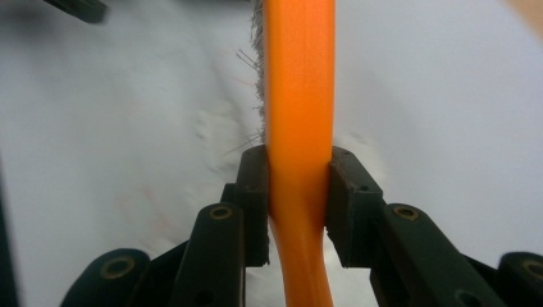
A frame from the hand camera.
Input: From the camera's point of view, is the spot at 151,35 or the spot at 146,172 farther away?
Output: The spot at 151,35
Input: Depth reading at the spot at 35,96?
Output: 253 mm
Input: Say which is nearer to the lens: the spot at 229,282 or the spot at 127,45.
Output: The spot at 229,282
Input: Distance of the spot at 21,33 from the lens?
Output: 272 mm
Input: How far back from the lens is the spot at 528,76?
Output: 251 mm
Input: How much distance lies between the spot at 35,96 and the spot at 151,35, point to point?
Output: 119 mm
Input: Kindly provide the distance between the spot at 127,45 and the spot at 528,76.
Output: 376 mm
